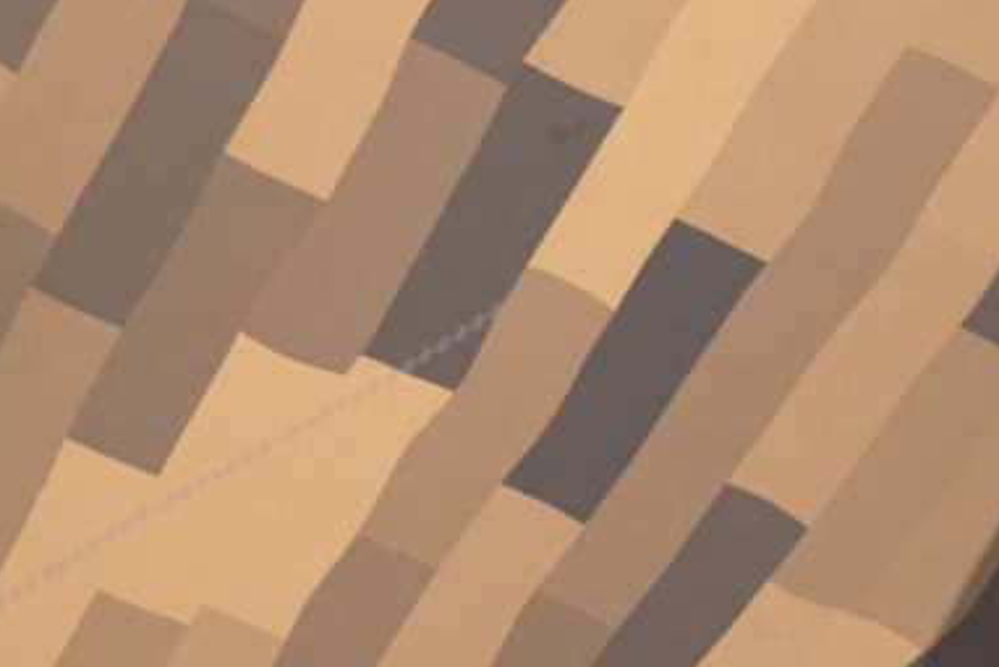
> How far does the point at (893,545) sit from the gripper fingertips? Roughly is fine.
~4 centimetres
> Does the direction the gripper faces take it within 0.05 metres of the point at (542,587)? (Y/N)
Y
